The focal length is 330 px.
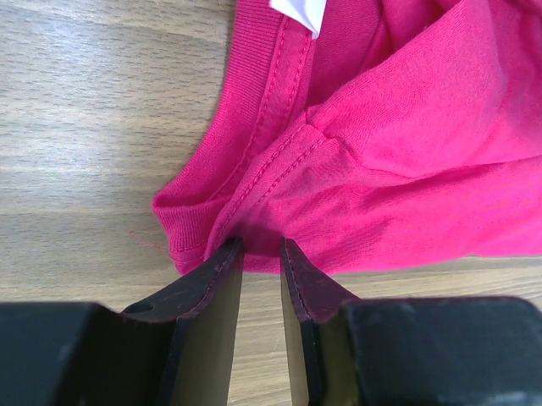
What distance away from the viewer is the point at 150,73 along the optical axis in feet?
0.364

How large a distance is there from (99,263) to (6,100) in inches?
2.66

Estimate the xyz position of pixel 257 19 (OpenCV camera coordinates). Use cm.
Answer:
(-0.5, -6.3, 11.0)

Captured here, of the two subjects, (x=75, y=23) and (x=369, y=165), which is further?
(x=369, y=165)

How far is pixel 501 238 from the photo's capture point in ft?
0.638

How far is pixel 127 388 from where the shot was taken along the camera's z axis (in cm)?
4.5

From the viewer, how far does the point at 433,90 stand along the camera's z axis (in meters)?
0.123

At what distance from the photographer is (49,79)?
10.4 cm

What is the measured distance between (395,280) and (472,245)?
0.048 metres

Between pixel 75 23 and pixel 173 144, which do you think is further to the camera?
pixel 173 144

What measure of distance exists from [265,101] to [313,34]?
2.8 cm

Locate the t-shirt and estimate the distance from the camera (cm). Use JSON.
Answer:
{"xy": [407, 170], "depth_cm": 14.1}

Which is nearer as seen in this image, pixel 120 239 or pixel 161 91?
pixel 161 91

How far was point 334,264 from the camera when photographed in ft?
0.541

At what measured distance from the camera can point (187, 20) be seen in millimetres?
107

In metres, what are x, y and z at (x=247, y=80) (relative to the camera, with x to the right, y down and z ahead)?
(-0.009, -0.045, 0.118)

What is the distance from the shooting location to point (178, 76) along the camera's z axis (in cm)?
11.4

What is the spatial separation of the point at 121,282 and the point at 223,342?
0.215 feet
